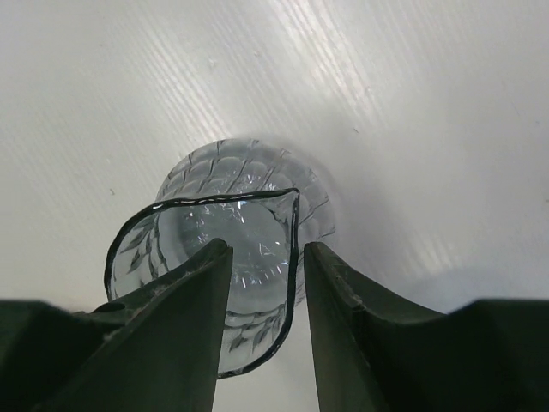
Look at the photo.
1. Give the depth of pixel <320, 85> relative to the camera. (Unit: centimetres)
About 19.3 centimeters from the camera.
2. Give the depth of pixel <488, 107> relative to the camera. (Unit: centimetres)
About 18.2 centimeters from the camera.
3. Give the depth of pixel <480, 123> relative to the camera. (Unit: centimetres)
About 18.5 centimeters from the camera.
